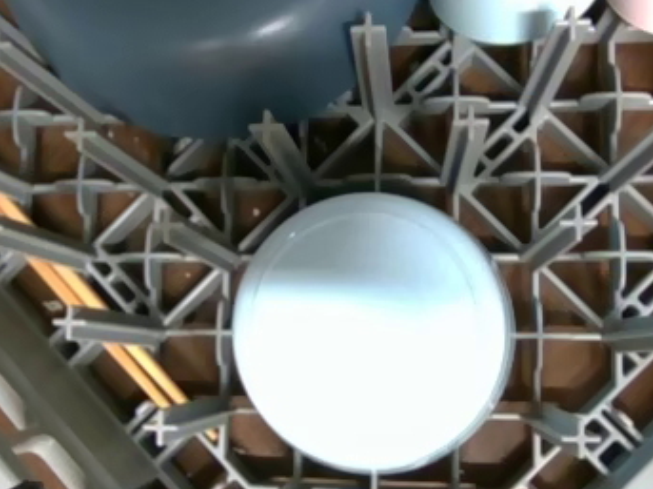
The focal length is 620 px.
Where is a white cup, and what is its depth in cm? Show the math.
Location: (499, 6)
Edge pixels: (433, 6), (589, 6)
Size in the image = 589 - 433 = 156 px
Actual size: about 6.4 cm
Depth = focal length * actual size / size in the image = 620 * 6.4 / 156 = 25.4 cm
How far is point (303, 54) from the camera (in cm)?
24.1
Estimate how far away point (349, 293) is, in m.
0.22
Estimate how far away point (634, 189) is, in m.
0.30
